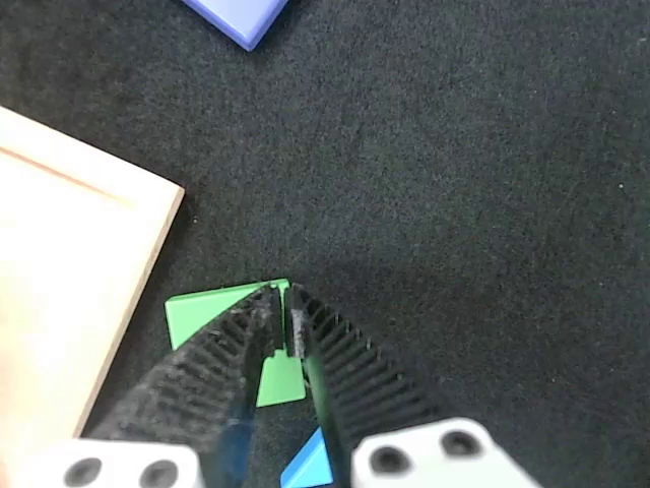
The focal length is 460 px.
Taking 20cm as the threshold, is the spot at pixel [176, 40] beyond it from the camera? No
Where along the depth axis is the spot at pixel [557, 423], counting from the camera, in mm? About 153mm
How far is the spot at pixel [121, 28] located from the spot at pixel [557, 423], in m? About 0.184m
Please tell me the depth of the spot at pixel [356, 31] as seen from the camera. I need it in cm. About 14.0cm
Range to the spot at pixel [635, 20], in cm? About 14.7cm
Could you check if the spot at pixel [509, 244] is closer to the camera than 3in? No
